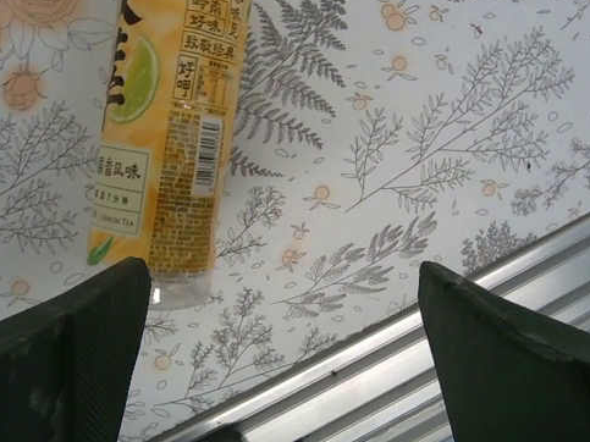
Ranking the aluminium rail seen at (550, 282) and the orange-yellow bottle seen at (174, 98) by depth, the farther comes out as the aluminium rail.
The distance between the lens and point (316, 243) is 28.6 centimetres.
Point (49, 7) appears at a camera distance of 24.3 centimetres.
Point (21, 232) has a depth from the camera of 25.5 centimetres.
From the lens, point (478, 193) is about 30.2 centimetres away.
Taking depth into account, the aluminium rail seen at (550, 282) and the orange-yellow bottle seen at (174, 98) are 26.5 centimetres apart.
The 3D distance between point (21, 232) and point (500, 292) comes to 29.0 centimetres.
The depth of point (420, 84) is 28.6 centimetres.
